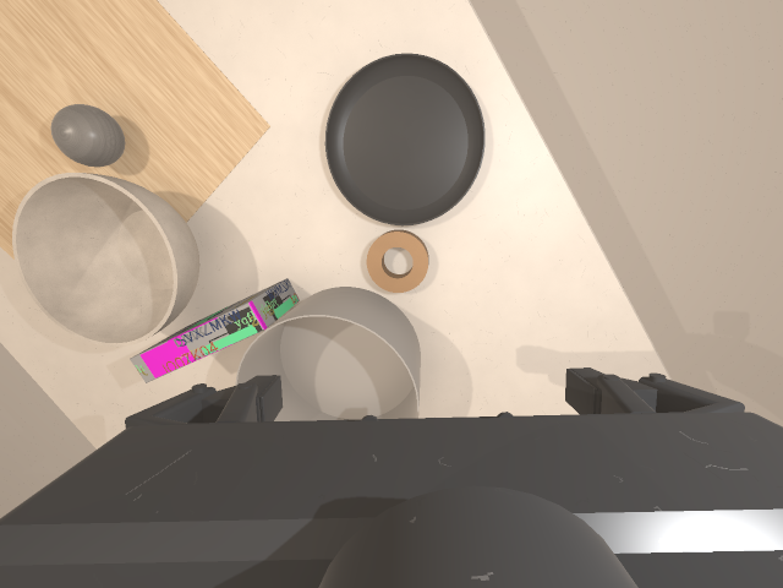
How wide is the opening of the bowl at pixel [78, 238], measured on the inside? 0.154 metres.
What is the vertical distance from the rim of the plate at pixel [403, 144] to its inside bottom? 0.013 metres.
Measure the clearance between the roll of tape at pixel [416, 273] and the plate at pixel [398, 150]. 0.006 metres.
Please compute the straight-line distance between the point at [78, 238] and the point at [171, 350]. 0.172 metres.
